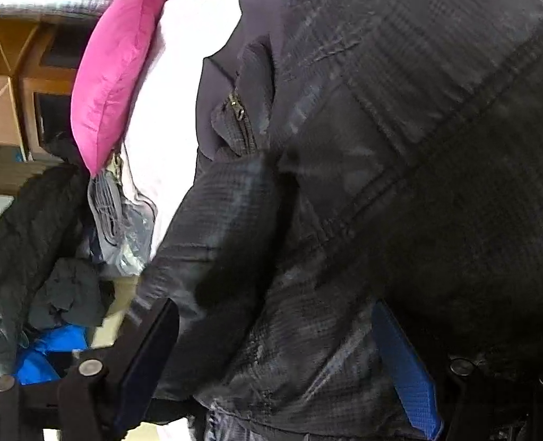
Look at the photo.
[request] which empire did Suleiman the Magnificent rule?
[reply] He ruled the Ottoman Empire.
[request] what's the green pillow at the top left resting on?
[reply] The pillow is pink, not green, and it's on a white surface that looks like a bed.
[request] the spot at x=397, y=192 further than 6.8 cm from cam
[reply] Yes.
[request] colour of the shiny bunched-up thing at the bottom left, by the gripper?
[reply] bright blue
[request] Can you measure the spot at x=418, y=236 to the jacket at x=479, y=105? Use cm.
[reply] 4.8 cm.
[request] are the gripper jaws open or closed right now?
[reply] open
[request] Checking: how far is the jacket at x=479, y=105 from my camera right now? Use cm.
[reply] 7.9 cm.
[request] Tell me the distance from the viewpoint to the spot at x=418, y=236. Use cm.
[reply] 10.3 cm.
